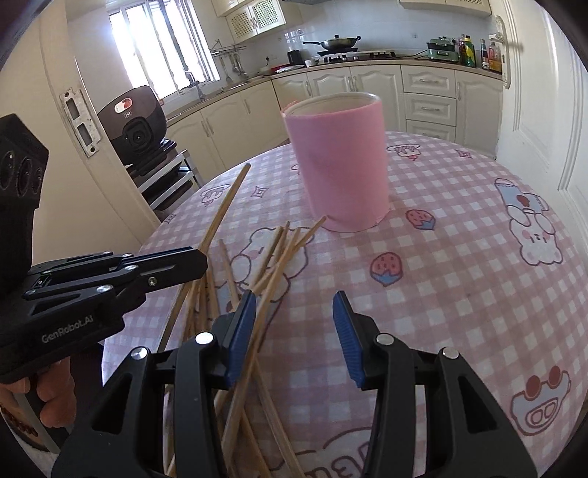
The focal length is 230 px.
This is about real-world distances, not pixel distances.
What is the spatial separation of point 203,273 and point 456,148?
35.8 centimetres

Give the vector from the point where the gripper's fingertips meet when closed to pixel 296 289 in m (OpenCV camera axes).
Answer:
(0.001, 0.002, 0.042)

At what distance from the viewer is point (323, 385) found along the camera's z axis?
0.378 ft

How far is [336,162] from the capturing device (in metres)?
0.153

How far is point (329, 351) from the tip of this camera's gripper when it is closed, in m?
0.041

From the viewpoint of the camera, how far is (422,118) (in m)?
1.295

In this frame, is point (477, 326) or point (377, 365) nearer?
point (377, 365)

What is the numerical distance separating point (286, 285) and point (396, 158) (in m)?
0.223

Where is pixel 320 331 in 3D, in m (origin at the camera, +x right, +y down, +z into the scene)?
(0.018, 0.061, 0.142)

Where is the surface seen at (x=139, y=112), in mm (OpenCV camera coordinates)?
(-547, -450, 572)

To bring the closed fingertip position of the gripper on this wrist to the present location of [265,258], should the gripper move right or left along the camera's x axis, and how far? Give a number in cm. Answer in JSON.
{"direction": "left", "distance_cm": 2.6}

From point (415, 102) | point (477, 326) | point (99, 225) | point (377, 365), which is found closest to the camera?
point (377, 365)

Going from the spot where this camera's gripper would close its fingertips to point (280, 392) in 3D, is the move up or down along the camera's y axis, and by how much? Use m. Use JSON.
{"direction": "down", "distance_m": 0.058}

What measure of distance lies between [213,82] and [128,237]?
88.95 inches

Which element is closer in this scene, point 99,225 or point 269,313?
point 269,313

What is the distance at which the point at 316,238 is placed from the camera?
0.205m

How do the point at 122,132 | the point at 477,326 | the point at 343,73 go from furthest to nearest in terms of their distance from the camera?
the point at 343,73 > the point at 122,132 > the point at 477,326

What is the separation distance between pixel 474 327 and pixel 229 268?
0.675 ft

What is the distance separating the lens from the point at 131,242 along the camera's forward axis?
346mm

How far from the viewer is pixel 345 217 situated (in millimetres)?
190

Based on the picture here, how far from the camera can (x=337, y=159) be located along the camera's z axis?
151 mm

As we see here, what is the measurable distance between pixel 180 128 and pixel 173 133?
0.208ft

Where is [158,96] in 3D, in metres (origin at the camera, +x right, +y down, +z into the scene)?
(-1.251, -1.331, 1.524)

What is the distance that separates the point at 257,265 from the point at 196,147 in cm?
153.5

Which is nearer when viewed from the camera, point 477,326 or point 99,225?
point 477,326

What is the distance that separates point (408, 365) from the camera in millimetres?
60

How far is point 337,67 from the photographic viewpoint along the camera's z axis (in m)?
1.365
